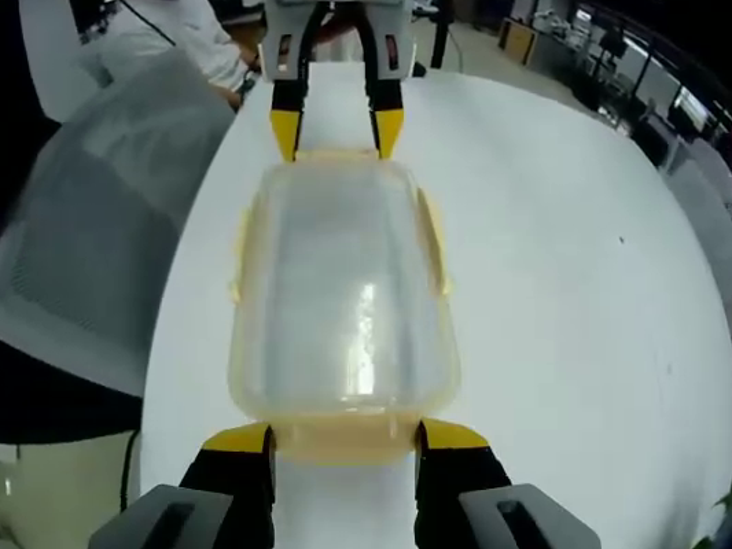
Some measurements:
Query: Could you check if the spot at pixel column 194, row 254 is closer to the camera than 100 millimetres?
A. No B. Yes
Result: A.
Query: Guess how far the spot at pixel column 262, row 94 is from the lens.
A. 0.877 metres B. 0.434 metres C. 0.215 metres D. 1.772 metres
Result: B.
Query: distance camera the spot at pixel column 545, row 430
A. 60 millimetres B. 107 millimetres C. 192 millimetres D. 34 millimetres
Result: C.
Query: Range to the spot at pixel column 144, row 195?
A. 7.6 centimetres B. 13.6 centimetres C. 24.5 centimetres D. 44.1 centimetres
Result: C.
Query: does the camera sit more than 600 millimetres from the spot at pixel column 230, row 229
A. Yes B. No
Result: B.
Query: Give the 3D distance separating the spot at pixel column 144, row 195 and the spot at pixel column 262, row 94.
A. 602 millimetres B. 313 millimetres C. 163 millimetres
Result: B.
